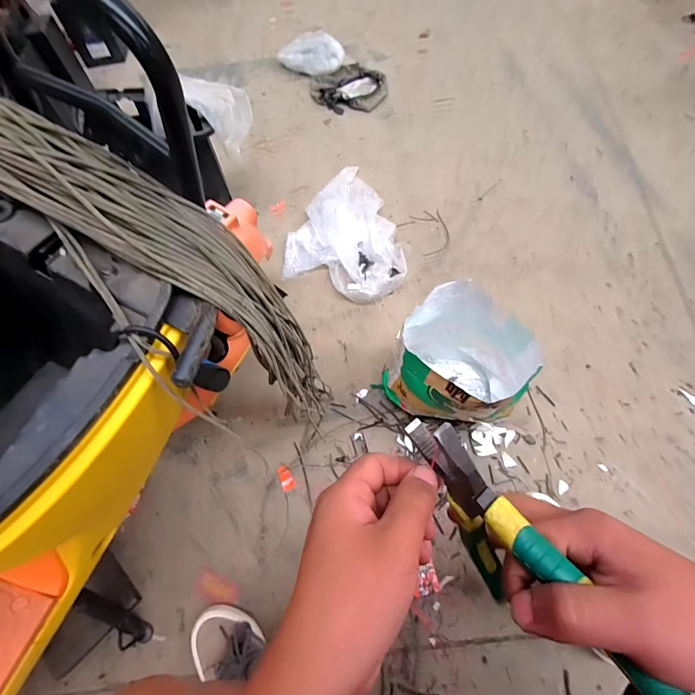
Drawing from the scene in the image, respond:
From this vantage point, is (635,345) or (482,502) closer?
(482,502)

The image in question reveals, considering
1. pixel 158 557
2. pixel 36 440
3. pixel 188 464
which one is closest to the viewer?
pixel 36 440

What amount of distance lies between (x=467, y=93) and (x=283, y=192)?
2.854ft

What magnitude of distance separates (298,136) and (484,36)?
1.092 m

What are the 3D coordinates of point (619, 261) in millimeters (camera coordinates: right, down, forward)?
(743, -236, 1025)

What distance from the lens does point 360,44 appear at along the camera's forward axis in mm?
1711

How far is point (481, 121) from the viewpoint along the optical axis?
53.81 inches

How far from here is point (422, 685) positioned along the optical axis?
0.619 meters

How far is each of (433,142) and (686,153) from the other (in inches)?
32.90

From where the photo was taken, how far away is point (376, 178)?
1.263m

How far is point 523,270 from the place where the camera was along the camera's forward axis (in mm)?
1022

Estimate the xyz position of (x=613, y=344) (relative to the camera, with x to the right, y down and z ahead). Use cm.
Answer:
(64.1, -0.6, 90.5)

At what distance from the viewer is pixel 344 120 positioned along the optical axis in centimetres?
142.1

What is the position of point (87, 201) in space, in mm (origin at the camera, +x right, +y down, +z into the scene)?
(-221, -124, 319)

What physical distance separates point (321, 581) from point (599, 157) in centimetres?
154.9

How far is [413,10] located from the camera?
1.885m

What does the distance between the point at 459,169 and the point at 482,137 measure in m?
0.195

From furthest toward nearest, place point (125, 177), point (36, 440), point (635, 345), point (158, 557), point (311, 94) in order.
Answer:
point (311, 94) → point (635, 345) → point (158, 557) → point (125, 177) → point (36, 440)

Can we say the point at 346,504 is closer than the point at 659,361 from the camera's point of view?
Yes

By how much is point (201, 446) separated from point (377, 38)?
6.339 ft

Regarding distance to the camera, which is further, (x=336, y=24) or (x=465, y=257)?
(x=336, y=24)

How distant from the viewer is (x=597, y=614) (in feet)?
0.574

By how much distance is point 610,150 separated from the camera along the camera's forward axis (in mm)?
1269
